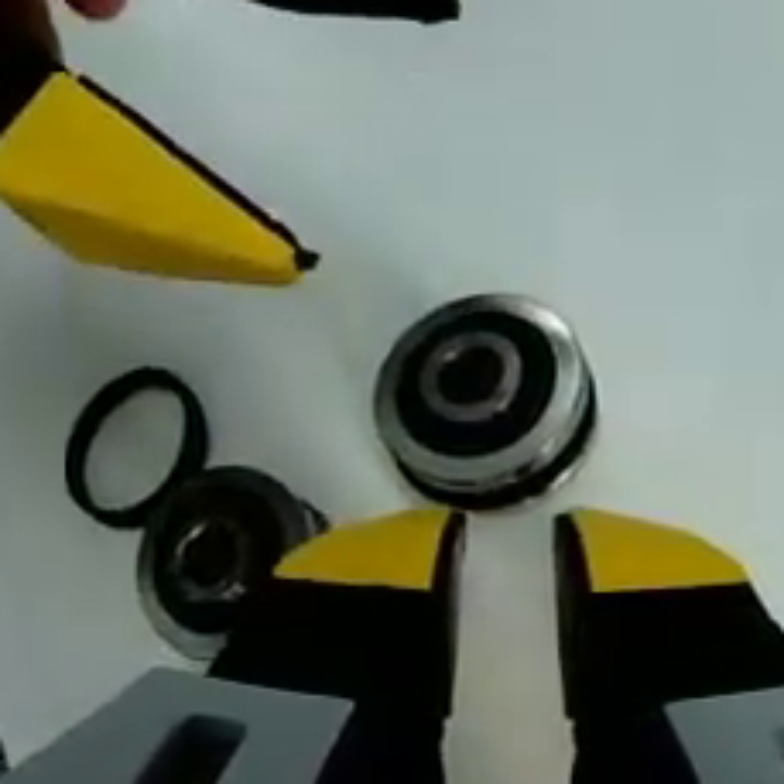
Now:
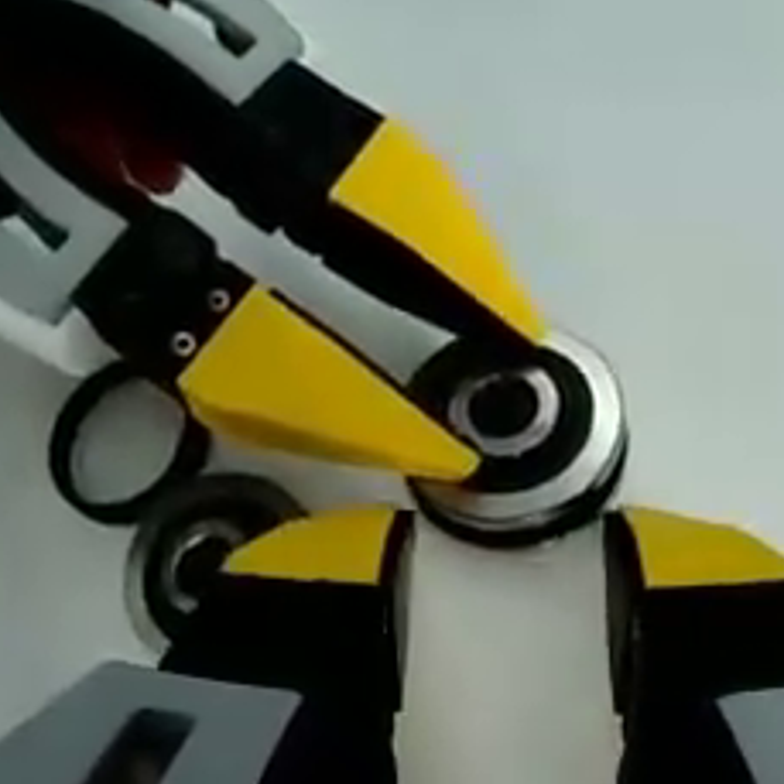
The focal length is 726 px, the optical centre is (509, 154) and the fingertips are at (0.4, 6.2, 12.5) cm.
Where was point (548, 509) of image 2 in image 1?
[513, 471]
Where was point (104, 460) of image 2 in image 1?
[116, 467]
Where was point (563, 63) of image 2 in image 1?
[523, 42]
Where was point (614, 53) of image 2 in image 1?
[573, 26]
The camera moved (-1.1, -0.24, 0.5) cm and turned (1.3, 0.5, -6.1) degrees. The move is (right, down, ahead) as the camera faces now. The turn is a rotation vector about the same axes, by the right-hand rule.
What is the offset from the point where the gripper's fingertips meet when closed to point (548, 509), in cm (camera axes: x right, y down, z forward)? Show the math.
Match in image 1: (513, 471)
Lens distortion: significant, but it mostly cancels in the depth
Without the rotation = (513, 471) rotated by (-1.3, -0.5, 6.1) degrees = (472, 489)
Parallax in x = 472 - 548 = -76 px
Pixels from centre = 472 - 509 = -37 px
Depth = (focal length · move right - pixels from centre · move ahead) / parallax = (726 · (-1.1) - (-37) · 0.5) / (-76) = (-798.6 - (-18.5)) / (-76) = -780.1 / (-76) = 10.3 cm
Right of the camera ≈ 0.6 cm
Down from the camera ≈ 5.5 cm
From the fingertips = (right, down, depth) - fingertips = (0.6, 5.5, 10.3) - (0.4, 6.2, 12.5) = (0.2, -0.7, -2.2) cm
Would closing now pinch that exact spot? yes
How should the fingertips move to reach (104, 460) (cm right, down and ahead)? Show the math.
Match in image 1: (116, 467)
Lens distortion: too large to triangulate
Depth ≈ 14.5 cm
Right of the camera ≈ -9.8 cm
Down from the camera ≈ 7.4 cm
From the fingertips = (right, down, depth) - fingertips = (-9.8, 7.4, 14.5) - (0.4, 6.2, 12.5) = (-10.2, 1.2, 2.0) cm
Would closing now pinch that exact spot? no
